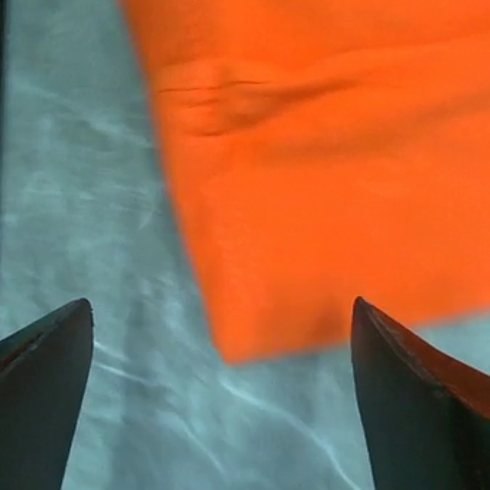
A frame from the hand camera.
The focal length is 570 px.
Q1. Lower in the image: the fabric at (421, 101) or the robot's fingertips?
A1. the robot's fingertips

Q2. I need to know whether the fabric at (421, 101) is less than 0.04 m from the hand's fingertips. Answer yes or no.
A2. no

